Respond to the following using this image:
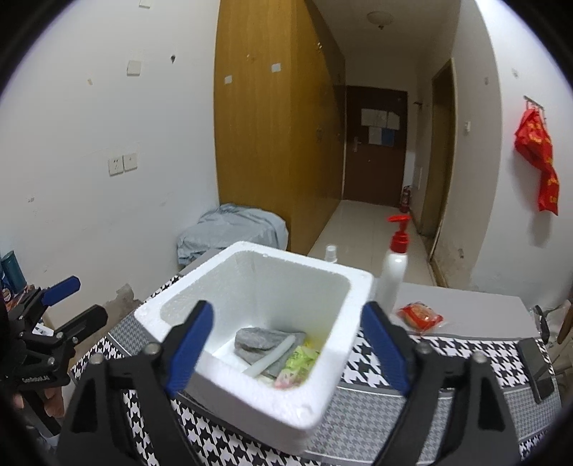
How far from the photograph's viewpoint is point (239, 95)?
3.909 feet

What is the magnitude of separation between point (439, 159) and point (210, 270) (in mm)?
2752

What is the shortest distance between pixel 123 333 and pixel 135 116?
1.050 metres

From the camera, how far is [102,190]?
733mm

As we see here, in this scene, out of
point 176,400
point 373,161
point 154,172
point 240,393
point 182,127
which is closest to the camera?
point 240,393

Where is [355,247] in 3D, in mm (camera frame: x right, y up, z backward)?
(716, -36, -2223)

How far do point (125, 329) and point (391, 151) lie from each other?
3.837 m

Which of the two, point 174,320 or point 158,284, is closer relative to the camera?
point 174,320

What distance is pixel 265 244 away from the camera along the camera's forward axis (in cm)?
130.4

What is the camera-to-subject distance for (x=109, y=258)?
830 mm

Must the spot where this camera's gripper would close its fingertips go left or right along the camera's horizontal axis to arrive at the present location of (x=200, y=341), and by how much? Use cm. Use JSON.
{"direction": "left", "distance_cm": 4.1}

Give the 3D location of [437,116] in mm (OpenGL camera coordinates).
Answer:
(1734, 1466, -1754)

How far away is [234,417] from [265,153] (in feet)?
4.545

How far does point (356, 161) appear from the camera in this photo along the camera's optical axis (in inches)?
133.77

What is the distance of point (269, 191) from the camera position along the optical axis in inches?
56.52

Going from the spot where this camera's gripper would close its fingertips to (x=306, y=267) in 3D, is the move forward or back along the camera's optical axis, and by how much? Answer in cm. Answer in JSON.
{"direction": "forward", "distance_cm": 11.1}

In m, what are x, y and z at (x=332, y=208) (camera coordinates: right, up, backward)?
(0.650, 0.498, -3.040)

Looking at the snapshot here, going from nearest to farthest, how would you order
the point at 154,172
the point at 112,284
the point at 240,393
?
the point at 240,393 < the point at 112,284 < the point at 154,172

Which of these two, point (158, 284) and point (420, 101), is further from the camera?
point (420, 101)

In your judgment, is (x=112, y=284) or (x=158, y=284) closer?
(x=112, y=284)

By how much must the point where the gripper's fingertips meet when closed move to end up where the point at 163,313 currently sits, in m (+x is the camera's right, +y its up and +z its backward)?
(-0.114, -0.027, -0.042)

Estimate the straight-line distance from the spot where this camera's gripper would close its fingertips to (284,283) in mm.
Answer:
135

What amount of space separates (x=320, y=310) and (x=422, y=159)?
314.9 centimetres

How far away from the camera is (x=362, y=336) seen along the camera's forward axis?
0.329 m

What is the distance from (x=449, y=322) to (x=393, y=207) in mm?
3600

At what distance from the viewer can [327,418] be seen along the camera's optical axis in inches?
8.17

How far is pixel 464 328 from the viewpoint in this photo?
303 millimetres
